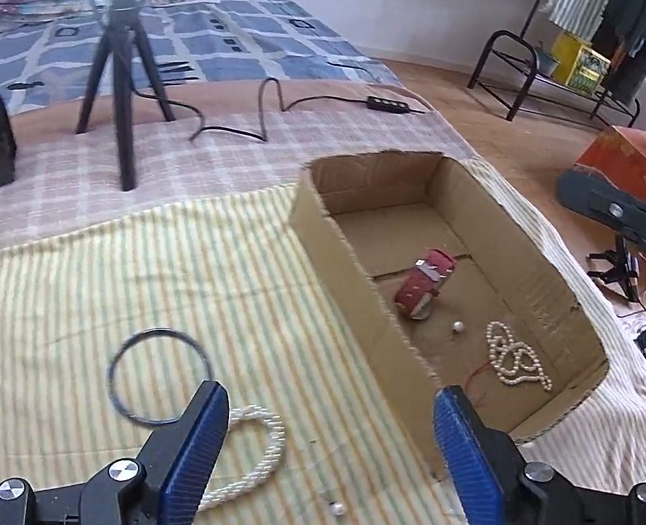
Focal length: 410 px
How much more distant from the viewpoint is pixel x=496, y=387 than pixel x=84, y=375?
about 5.8 cm
I'm trying to figure out how much farther back pixel x=97, y=330 is than pixel x=189, y=438. Any idea?
about 16.2 cm
From the camera's viewpoint, is pixel x=249, y=43 closer in than pixel x=262, y=120?
no
depth from camera for pixel x=565, y=69
about 169.4 cm
Measure the straight-line distance from pixel x=189, y=438 to pixel x=496, y=387.
about 26.3 cm
How far is pixel x=97, y=330 to pixel x=249, y=43?
about 68.9 cm
